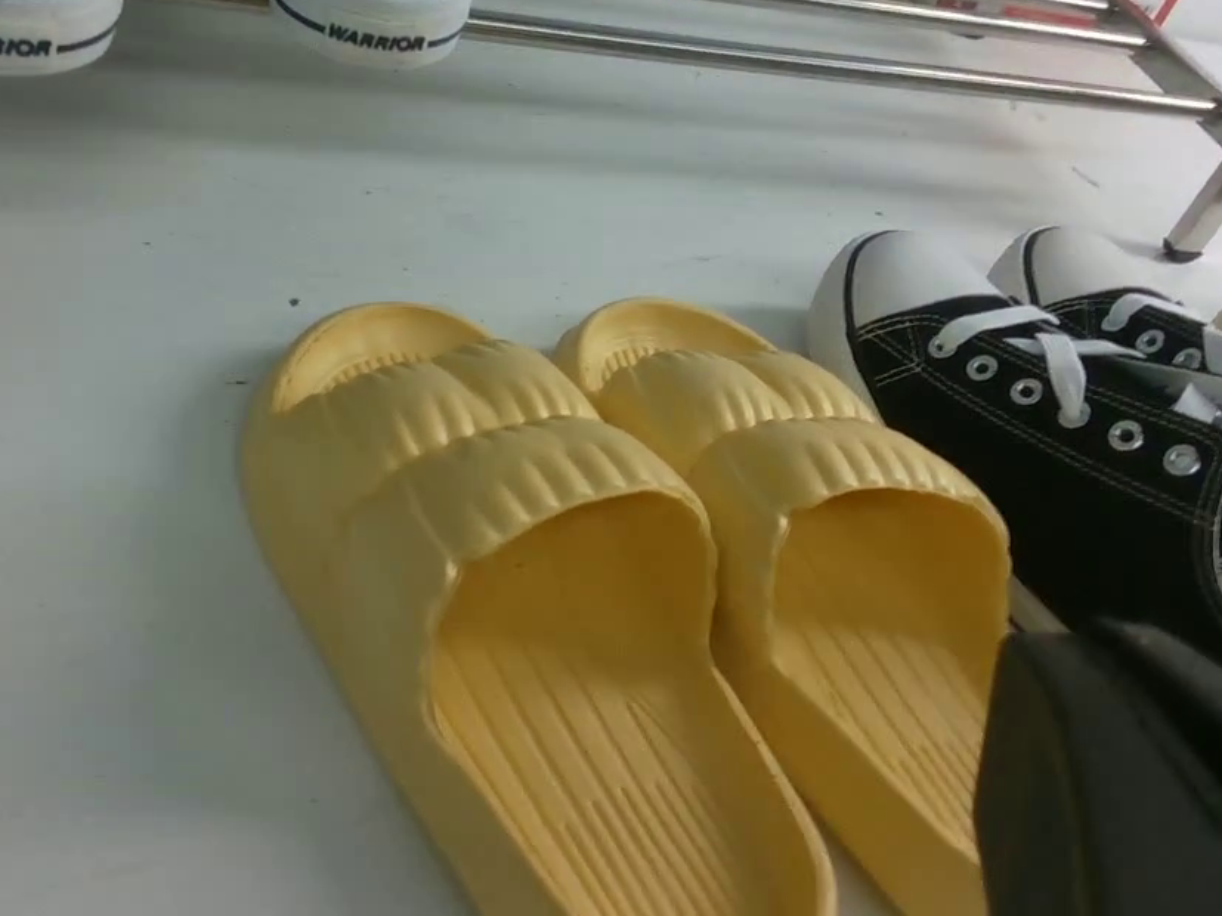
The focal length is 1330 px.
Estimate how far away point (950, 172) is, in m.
0.675
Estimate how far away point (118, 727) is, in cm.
32.8
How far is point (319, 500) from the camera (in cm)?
35.6
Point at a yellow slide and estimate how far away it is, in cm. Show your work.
Pixel: (486, 541)
Edges: (368, 735), (712, 541)
Size in pixels = √((712 - 368)² + (735 - 541)²) = 395 px
Physical size ≈ 10.4 cm
Depth = focal length × physical size / size in pixels = 1330 × 10.4 / 395 = 35.0 cm
